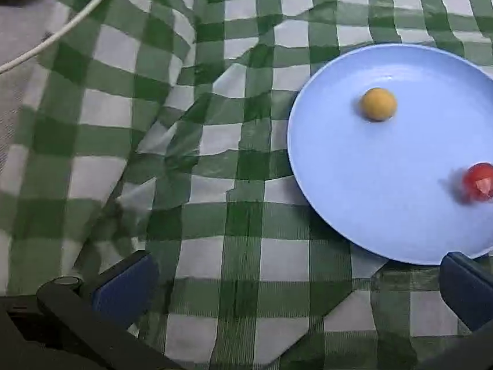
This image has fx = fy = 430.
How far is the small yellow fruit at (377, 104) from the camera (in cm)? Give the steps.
Actual size ≈ 2.9 cm
Opposite edges: (360, 104), (396, 104)
Size in pixels = 396 - 360 = 36 px
Depth = focal length * actual size / size in pixels = 430 * 2.9 / 36 = 34.6 cm
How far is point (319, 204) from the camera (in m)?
0.292
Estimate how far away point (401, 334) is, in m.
0.259
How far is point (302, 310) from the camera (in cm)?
26.2
